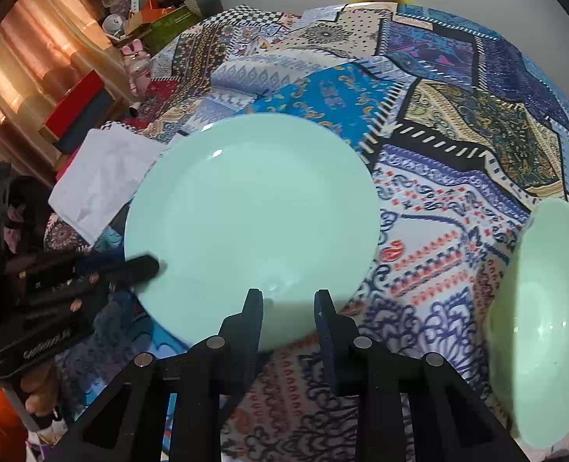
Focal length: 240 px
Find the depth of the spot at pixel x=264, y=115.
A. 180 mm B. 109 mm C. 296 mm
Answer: A
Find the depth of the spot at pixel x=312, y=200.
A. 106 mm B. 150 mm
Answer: B
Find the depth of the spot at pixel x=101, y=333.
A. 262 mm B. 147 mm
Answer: B
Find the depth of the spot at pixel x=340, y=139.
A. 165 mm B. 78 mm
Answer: A
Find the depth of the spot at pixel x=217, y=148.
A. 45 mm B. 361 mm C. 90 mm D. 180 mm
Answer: D
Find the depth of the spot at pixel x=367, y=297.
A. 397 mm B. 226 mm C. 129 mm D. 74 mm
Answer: C
